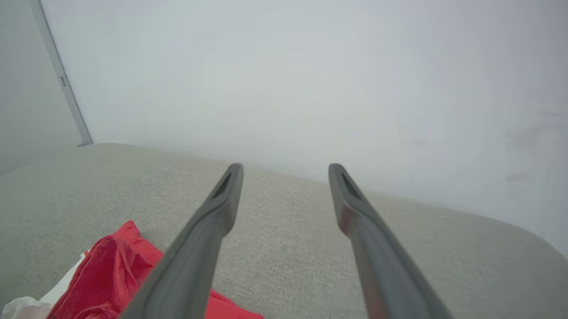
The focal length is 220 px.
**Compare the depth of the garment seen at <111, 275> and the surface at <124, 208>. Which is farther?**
surface at <124, 208>

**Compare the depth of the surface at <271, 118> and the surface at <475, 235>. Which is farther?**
surface at <271, 118>

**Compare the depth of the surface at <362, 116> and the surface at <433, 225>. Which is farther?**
surface at <362, 116>

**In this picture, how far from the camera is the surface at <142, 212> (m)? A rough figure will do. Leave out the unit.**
0.35

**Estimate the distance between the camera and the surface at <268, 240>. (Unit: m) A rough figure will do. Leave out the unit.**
0.30

